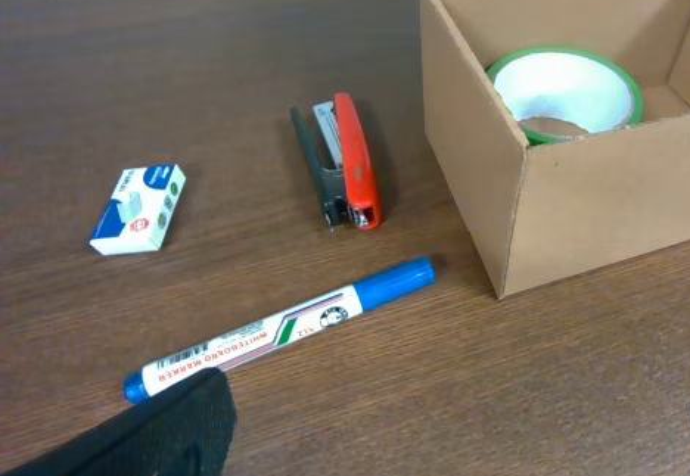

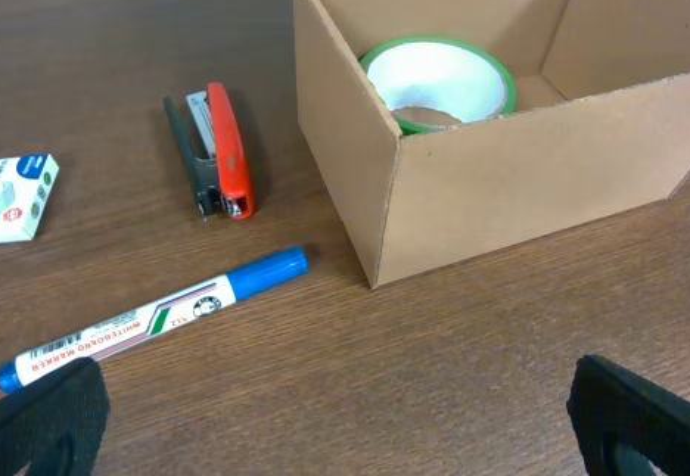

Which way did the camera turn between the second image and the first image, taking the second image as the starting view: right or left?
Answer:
Left
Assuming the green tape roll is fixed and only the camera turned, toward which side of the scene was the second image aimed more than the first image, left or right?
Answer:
Right
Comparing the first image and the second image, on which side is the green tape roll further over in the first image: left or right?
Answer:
Right
